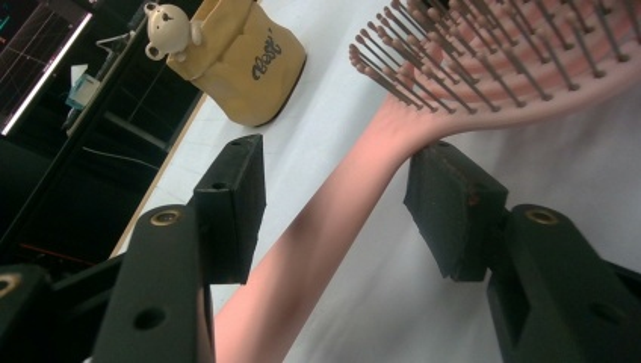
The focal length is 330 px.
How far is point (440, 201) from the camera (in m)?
0.09
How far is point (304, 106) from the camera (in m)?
0.23
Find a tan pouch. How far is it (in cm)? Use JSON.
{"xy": [244, 65], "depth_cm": 22.6}
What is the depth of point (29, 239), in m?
1.44
